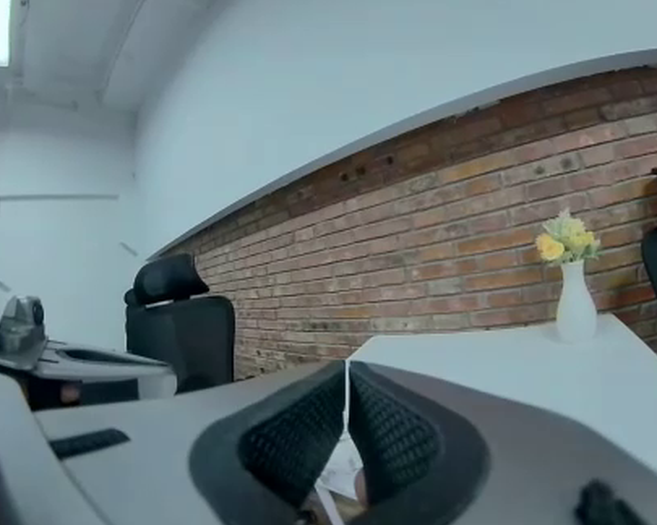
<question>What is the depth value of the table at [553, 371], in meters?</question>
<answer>0.382</answer>
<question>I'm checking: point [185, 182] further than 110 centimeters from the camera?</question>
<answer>yes</answer>
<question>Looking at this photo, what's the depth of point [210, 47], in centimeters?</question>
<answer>120.5</answer>
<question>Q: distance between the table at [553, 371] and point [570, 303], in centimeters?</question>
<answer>17.9</answer>
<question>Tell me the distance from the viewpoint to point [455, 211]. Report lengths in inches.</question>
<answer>27.8</answer>
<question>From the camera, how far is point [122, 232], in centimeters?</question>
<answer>216.7</answer>
